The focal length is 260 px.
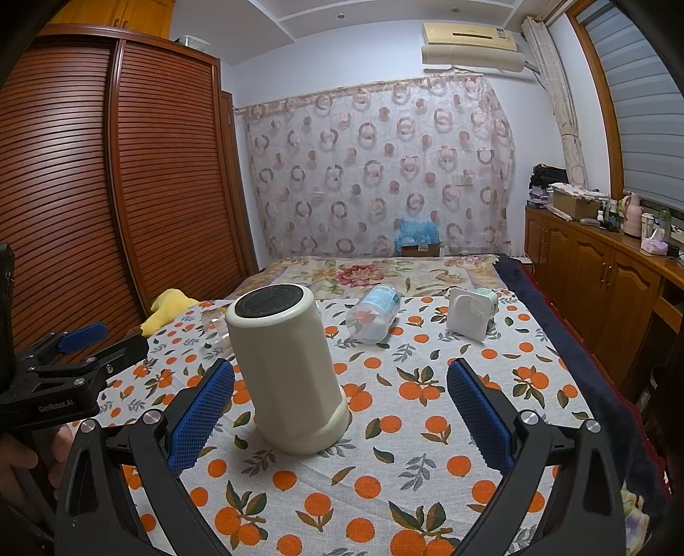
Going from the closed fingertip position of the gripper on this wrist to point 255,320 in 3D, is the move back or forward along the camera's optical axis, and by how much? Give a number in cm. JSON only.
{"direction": "forward", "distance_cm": 3.4}

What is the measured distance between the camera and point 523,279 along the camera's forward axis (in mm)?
1030

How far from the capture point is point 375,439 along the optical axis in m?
0.207

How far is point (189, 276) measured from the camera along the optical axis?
1071 millimetres

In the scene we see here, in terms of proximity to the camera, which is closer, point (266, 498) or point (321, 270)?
point (266, 498)

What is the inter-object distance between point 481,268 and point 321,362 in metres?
1.301

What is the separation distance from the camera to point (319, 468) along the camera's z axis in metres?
0.185

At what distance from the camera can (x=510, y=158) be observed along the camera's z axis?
5.325ft

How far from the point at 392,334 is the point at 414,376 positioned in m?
0.094

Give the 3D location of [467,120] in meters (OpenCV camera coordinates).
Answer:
(1.018, -1.342, 1.613)

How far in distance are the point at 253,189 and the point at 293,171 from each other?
1.411 feet

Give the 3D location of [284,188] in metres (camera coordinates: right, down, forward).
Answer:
(-0.507, -0.892, 2.207)

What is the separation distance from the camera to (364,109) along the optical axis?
1.797 m

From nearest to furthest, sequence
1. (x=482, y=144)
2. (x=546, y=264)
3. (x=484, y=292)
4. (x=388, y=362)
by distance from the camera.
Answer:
(x=388, y=362) → (x=484, y=292) → (x=546, y=264) → (x=482, y=144)

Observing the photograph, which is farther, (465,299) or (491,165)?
(491,165)

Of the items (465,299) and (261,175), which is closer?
(465,299)

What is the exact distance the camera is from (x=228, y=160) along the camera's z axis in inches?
53.20

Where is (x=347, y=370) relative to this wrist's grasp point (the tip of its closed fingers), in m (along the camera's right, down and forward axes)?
(0.007, 0.062, 0.176)

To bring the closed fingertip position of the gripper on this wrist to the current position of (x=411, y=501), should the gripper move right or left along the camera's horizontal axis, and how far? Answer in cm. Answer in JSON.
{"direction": "right", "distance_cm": 5.2}

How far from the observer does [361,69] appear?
5.406 ft

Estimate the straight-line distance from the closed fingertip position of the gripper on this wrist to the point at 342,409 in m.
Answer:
0.113

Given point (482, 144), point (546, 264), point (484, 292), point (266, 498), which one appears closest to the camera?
point (266, 498)

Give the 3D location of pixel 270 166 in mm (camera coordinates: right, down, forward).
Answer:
(-636, -1103, 2147)

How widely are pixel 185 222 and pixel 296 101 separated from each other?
5.250ft

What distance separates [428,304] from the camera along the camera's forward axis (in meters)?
0.426

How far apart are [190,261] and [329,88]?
1.831m

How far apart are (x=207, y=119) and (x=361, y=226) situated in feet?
4.904
